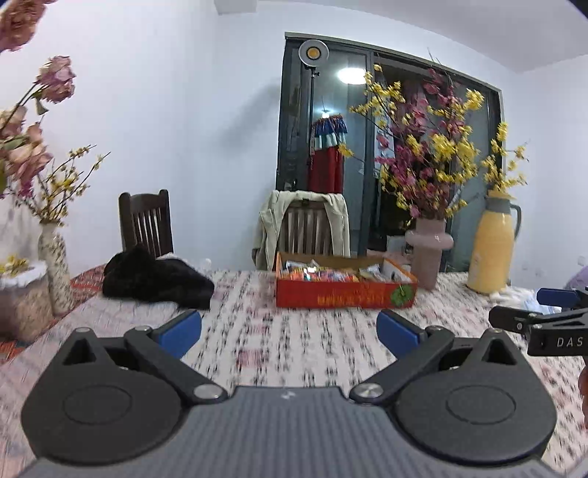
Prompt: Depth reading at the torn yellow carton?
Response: The camera can't see the torn yellow carton from here.

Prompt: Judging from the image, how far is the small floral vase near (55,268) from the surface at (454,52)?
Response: About 332.1 cm.

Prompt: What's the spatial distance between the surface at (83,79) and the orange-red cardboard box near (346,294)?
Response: About 94.3 cm apart.

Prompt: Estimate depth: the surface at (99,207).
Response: It's 73.7 cm away.

